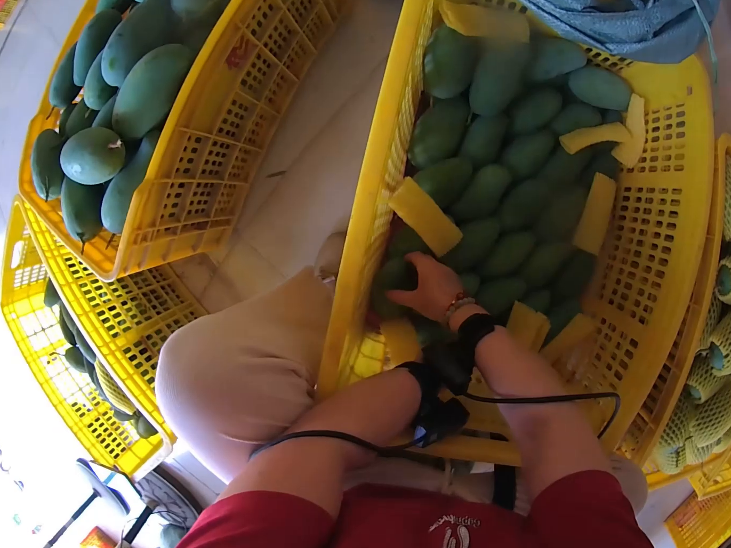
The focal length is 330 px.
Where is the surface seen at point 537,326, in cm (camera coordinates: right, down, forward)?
(28.1, 8.5, 47.7)

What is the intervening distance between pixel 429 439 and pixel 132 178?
460mm

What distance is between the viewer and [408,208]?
1.466ft

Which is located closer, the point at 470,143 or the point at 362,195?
the point at 362,195

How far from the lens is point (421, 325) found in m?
0.539

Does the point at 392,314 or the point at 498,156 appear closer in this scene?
the point at 498,156

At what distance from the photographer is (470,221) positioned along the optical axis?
49.8 centimetres

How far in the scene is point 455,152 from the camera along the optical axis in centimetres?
47.2

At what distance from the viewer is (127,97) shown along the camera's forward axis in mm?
267

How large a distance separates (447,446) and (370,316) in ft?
1.019

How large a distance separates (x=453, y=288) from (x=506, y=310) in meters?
0.154

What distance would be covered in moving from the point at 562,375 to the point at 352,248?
47.3 cm

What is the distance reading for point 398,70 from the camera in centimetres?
24.8

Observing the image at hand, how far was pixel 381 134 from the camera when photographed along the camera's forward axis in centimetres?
26.2

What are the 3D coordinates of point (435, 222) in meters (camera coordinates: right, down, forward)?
(0.102, -0.075, 0.466)

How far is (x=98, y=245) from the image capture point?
36.0 centimetres

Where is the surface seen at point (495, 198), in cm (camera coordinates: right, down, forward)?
(20.8, -12.0, 48.4)

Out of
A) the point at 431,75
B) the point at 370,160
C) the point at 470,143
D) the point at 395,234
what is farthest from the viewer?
the point at 395,234

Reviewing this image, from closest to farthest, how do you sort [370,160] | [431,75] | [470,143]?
[370,160]
[431,75]
[470,143]

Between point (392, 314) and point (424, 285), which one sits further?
point (392, 314)

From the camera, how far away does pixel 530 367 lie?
269 millimetres

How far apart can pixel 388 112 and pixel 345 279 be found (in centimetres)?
15.4

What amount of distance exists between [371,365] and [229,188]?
15.36 inches
